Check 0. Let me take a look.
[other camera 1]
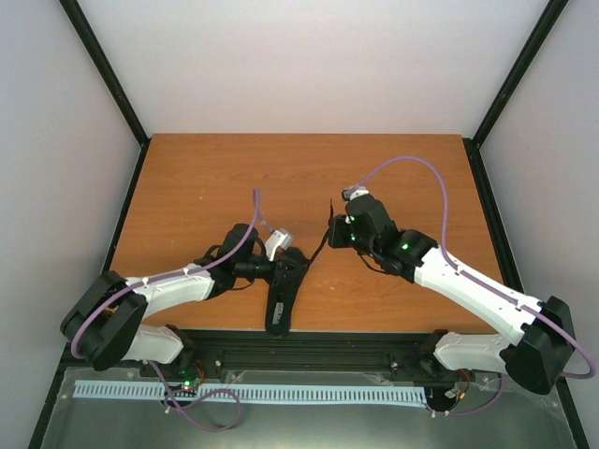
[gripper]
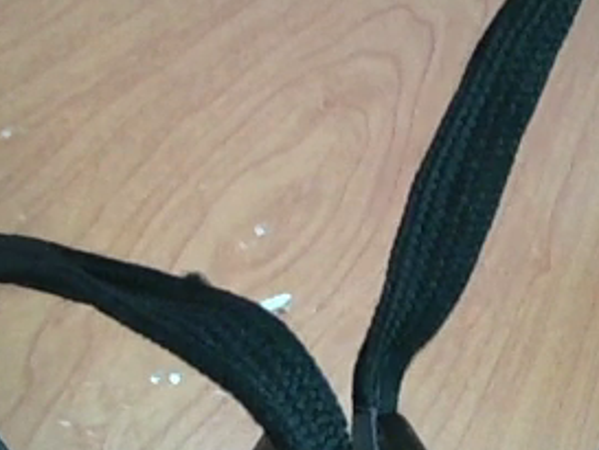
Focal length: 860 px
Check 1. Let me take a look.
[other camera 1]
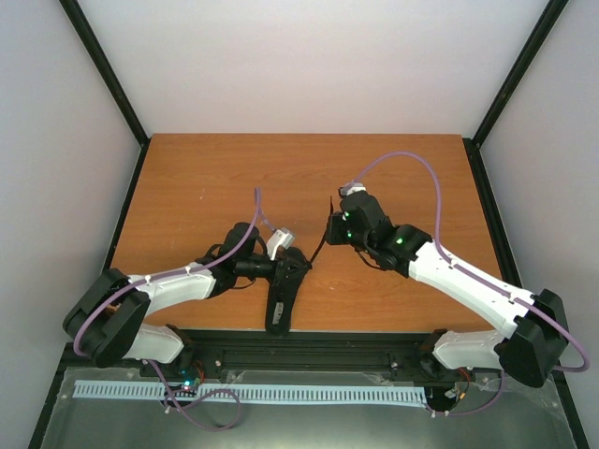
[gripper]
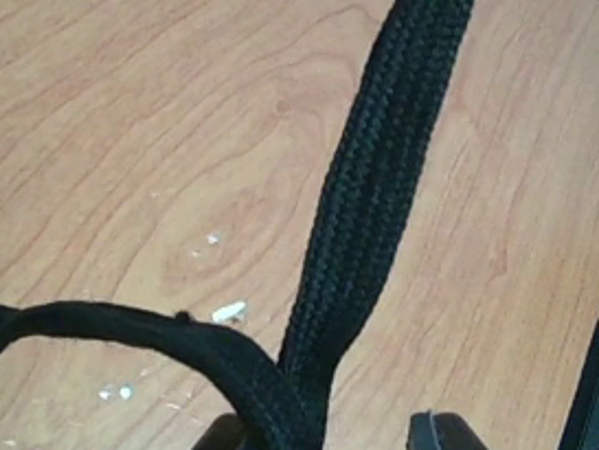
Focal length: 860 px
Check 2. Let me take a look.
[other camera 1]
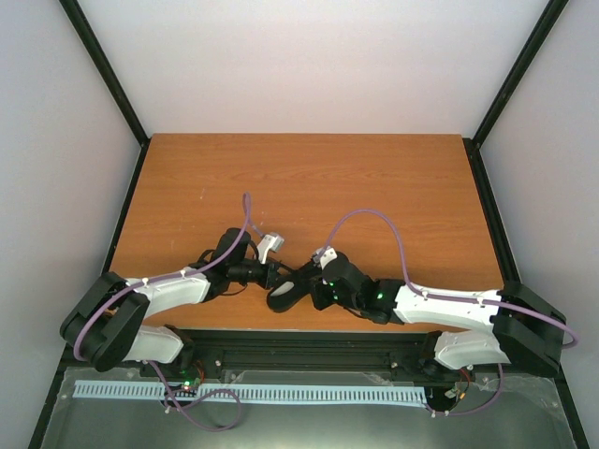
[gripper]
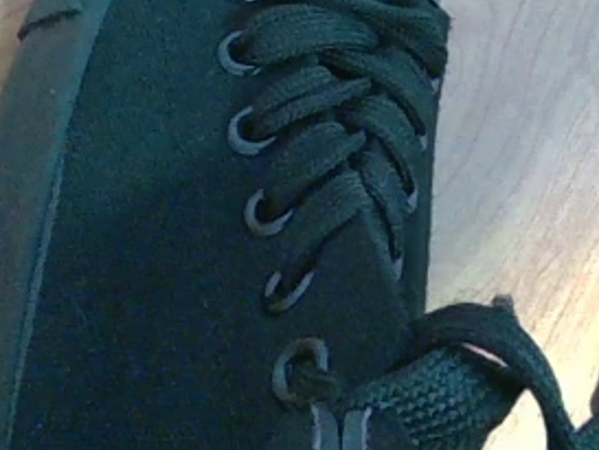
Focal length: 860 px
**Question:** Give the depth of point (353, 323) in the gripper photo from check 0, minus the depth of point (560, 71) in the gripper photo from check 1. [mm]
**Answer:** -131 mm

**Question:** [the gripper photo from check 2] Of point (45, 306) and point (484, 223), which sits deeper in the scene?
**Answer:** point (484, 223)

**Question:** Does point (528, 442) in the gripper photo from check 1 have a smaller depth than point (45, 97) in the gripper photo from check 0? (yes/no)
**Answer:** no

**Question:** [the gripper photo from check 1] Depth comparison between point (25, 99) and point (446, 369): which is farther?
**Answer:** point (446, 369)

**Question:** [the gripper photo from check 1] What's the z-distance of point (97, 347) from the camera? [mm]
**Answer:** approx. 198 mm

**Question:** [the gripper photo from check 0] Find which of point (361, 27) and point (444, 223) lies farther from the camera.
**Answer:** point (361, 27)

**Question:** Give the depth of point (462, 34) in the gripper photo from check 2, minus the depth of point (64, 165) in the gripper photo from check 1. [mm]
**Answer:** 58 mm

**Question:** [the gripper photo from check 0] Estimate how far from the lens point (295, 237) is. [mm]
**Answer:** approx. 237 mm

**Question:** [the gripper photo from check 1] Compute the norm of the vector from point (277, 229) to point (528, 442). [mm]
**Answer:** approx. 107 mm

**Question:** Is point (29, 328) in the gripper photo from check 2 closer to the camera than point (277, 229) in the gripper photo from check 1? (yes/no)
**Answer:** yes

